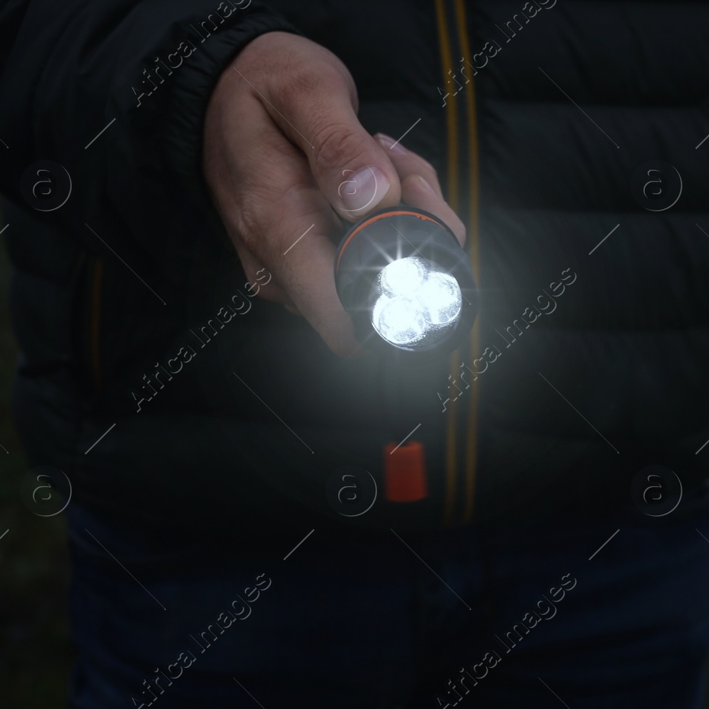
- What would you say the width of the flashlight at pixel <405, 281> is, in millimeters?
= 52
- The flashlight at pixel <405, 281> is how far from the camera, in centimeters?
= 45.7
